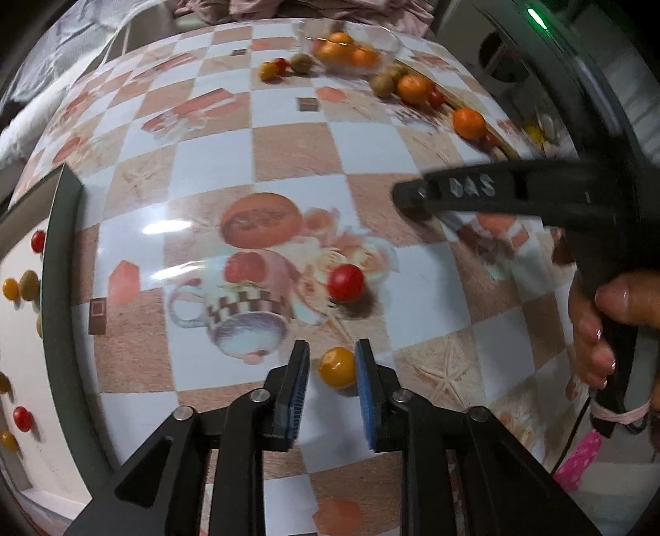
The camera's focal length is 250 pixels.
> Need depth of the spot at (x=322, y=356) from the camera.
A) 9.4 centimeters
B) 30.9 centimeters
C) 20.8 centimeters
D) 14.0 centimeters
D
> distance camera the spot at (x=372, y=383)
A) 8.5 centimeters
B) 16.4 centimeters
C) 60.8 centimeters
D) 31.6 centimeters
A
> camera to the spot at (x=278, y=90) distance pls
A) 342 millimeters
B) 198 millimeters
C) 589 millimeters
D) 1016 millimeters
B
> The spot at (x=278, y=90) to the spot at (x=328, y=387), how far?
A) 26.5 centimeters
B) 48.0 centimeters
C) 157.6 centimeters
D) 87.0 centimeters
A
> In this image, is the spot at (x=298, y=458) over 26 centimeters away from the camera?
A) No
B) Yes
A
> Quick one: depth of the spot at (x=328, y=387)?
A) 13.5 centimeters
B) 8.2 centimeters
A
